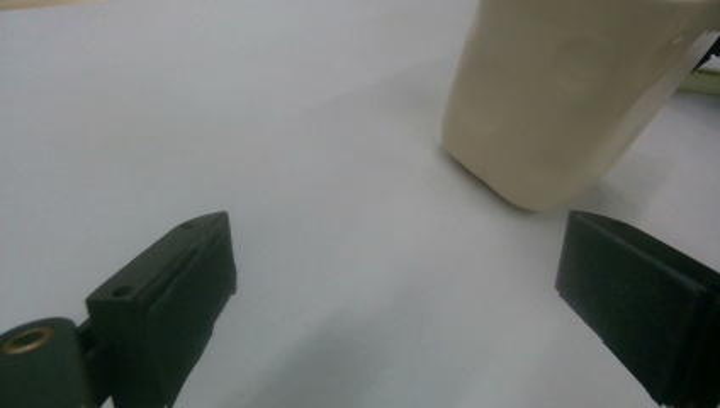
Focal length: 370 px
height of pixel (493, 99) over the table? It's 52 millimeters up.
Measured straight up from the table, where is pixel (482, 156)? It's 22 millimeters up.
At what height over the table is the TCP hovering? I'd estimate 52 millimeters.
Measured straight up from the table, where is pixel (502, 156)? It's 29 millimeters up.
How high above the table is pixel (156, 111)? It's 0 millimeters up.
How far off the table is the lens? It's 139 millimeters up.
